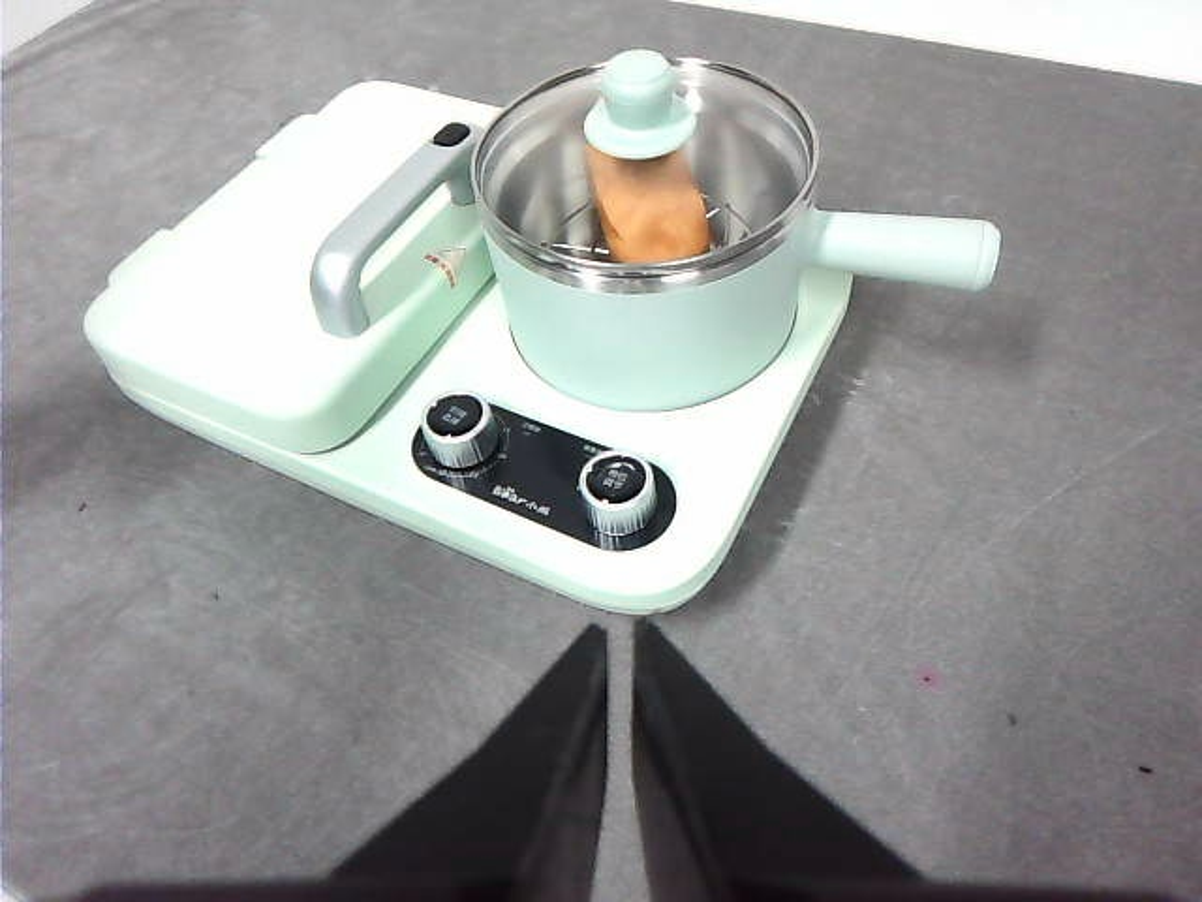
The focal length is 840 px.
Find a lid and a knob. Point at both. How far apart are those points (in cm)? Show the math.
Lid: pixel (748, 141), depth ≈ 41.9 cm
Knob: pixel (615, 483), depth ≈ 36.5 cm
Offset across the image ≈ 17.9 cm
Depth offset = 41.9 - 36.5 = 5.4 cm
Distance = sqrt(offset across the image^2 + depth offset^2) = sqrt(17.9^2 + 5.4^2) = 18.7 cm
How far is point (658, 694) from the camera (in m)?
0.098
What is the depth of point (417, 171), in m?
0.423
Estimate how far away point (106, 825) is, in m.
0.368
